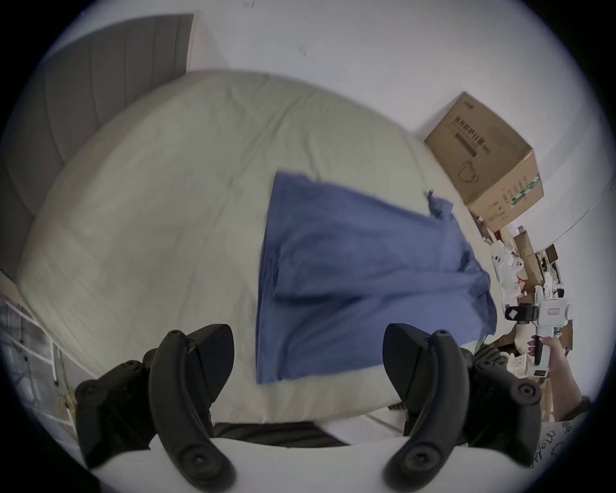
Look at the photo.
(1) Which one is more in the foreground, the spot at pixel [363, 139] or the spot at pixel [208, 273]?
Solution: The spot at pixel [208, 273].
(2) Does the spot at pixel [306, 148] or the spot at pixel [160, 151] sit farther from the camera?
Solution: The spot at pixel [306, 148].
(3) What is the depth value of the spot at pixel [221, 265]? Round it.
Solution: About 20 cm.
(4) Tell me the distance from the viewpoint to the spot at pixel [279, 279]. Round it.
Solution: About 22 cm.
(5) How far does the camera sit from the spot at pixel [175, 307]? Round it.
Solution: About 16 cm.
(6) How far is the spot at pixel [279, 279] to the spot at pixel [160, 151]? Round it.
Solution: About 32 cm.
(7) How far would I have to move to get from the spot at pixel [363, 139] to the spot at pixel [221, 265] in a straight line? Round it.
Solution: About 53 cm.
